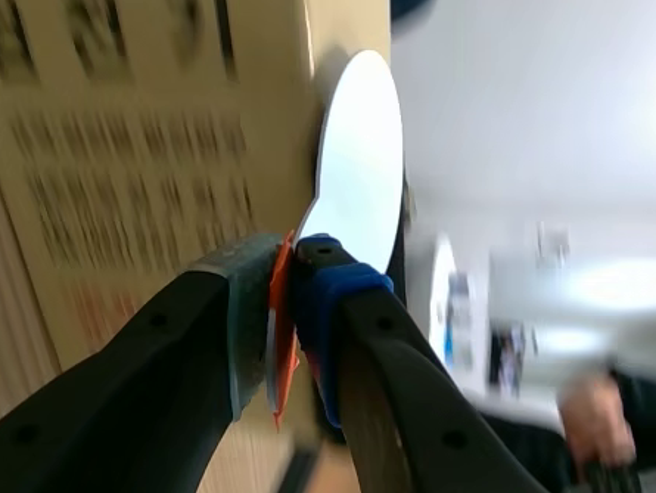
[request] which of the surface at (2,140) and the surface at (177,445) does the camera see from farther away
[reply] the surface at (2,140)
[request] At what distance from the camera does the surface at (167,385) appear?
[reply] about 81 mm
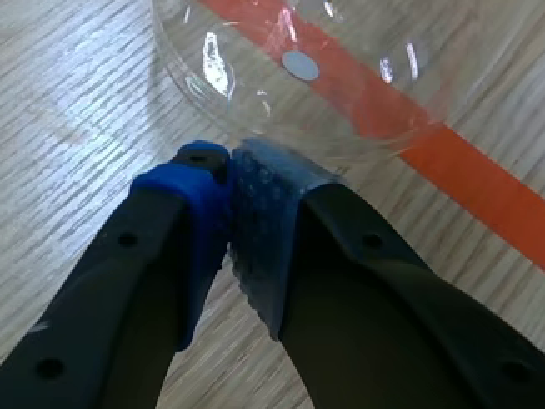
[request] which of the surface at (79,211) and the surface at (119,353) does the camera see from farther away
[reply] the surface at (79,211)
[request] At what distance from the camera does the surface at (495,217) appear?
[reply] about 194 mm
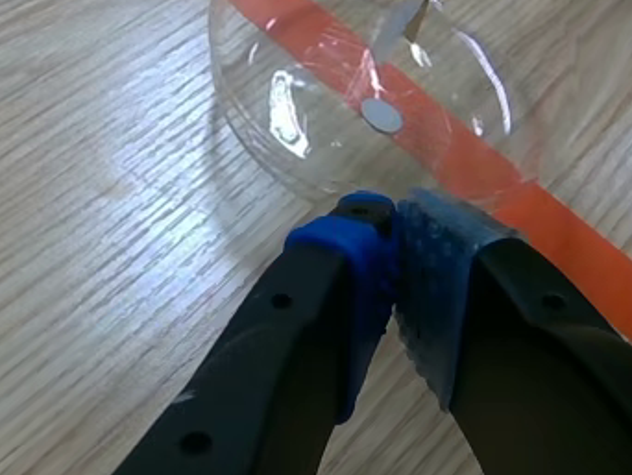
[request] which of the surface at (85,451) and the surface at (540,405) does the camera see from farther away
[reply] the surface at (85,451)
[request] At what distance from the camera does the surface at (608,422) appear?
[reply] about 73 mm
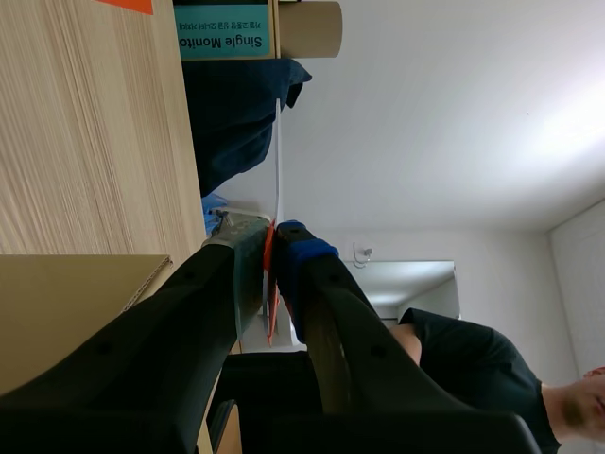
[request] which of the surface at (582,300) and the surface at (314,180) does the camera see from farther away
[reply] the surface at (582,300)
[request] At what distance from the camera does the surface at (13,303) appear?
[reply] about 141 mm
